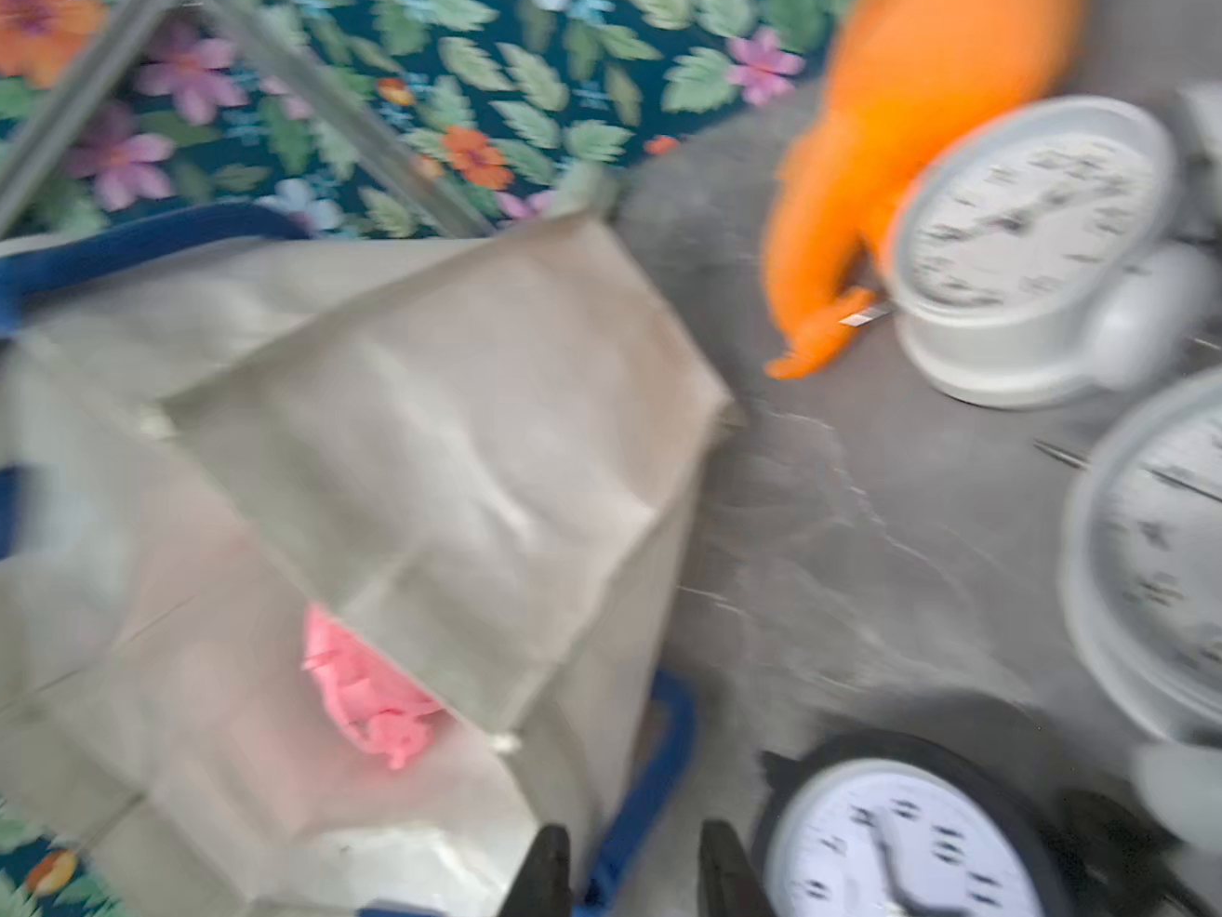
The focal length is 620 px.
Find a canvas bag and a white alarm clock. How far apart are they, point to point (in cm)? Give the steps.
Canvas bag: pixel (410, 434), depth: about 21.4 cm
White alarm clock: pixel (1055, 287), depth: about 22.0 cm
Offset across the image: about 23.0 cm
Depth offset = 22.0 - 21.4 = 0.6 cm
Total distance = sqrt(offset across the image^2 + depth offset^2) = sqrt(23.0^2 + 0.6^2) = 23.0 cm
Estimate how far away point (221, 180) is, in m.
0.692
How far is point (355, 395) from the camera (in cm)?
20.7
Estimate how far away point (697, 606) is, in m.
0.336
